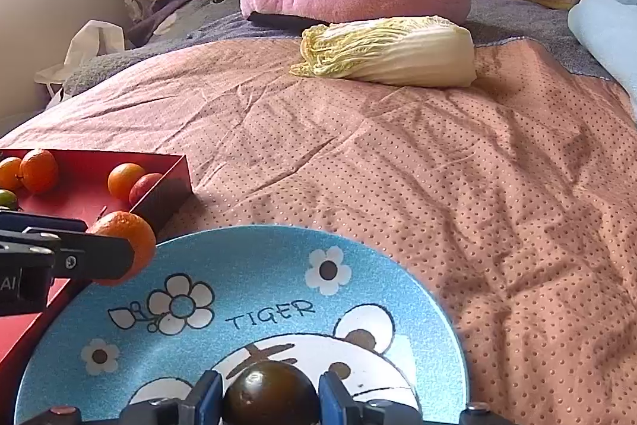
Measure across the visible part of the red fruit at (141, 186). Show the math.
Real size ≈ 2.7 cm
Opposite edges: (129, 200), (156, 172)
Size in the image = √((156 - 129)² + (200 - 172)²) = 39 px
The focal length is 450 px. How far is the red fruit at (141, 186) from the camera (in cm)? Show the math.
Distance = focal length × real size / size in the image = 450 × 2.7 / 39 = 31.2 cm
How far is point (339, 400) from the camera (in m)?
0.109
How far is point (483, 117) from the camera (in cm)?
34.1
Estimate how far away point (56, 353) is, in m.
0.207
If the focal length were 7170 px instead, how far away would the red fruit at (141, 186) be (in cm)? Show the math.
Distance = focal length × real size / size in the image = 7170 × 2.7 / 39 = 496.4 cm
